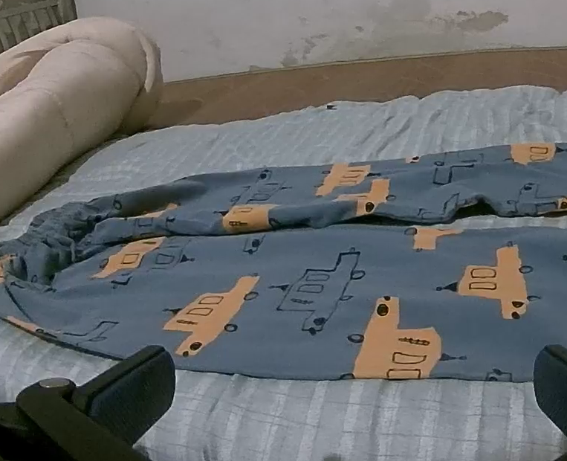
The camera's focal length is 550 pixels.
Find which of the pants at column 423, row 292 and the surface at column 66, row 115 lies farther from the camera.
=> surface at column 66, row 115
What's the distance between the surface at column 66, row 115 and the pants at column 423, row 292, in metres? Just the number.
=> 0.723
Tell me the depth offset from the surface at column 3, row 329 to the surface at column 351, row 224. Report lengths in metres. Just the number.
=> 0.063
